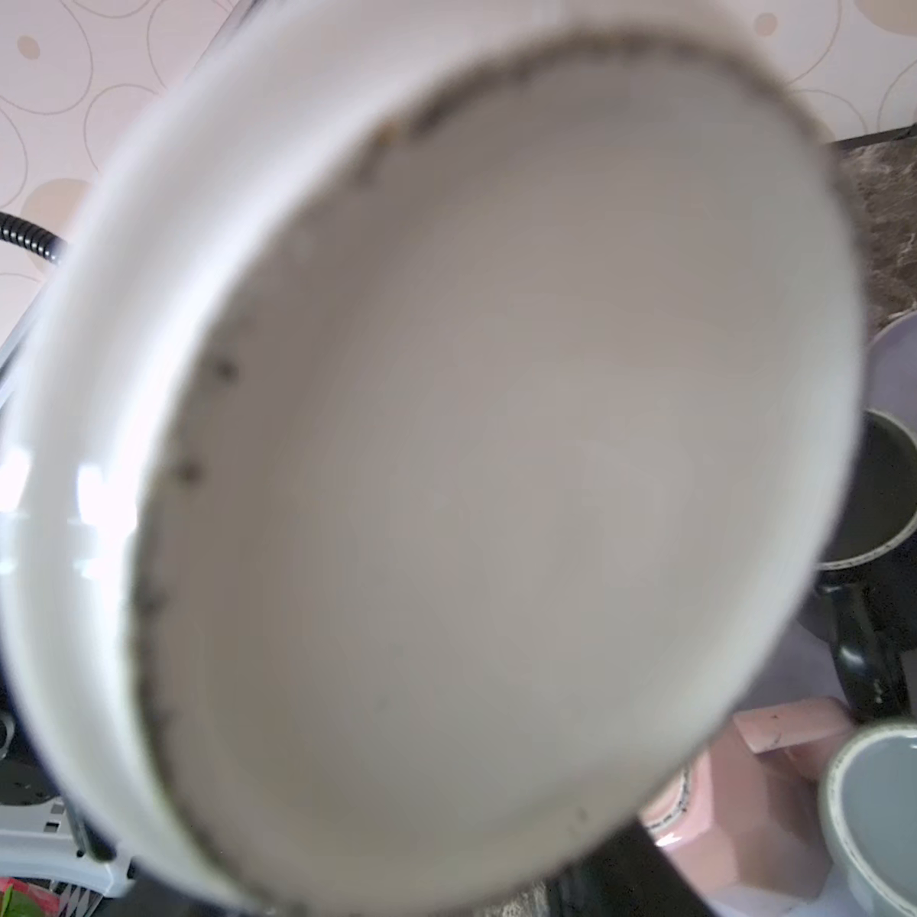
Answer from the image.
- What distance lies between the pink mug at x=733, y=826 and the tips of the gripper? I need it in millimeters. Leave out the unit.
= 173
- Must the jaws be moved left so they line up with the black mug at x=891, y=590?
= No.
- is the gripper right of the handle at x=865, y=657
= No.
- How much further along its pointing direction must the tool tip go to reach the level of the black mug at x=891, y=590? I need it in millimeters. Leave out the unit.
= 101
- Forward gap along the gripper's axis between gripper tips and the handle at x=865, y=657? I need it in millimeters. Leave out the unit.
= 81
